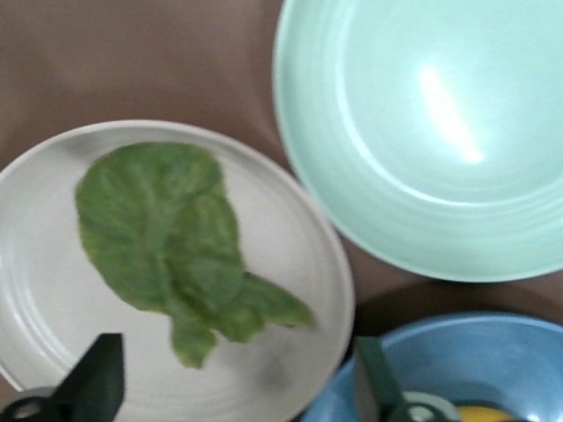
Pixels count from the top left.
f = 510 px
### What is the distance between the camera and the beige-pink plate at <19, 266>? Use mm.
approx. 268 millimeters

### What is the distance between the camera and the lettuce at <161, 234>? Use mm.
approx. 245 millimeters

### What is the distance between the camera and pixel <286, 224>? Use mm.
approx. 257 millimeters

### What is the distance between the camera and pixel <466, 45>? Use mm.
approx. 222 millimeters

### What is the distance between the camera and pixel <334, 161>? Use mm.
approx. 235 millimeters

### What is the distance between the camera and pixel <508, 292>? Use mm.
approx. 283 millimeters

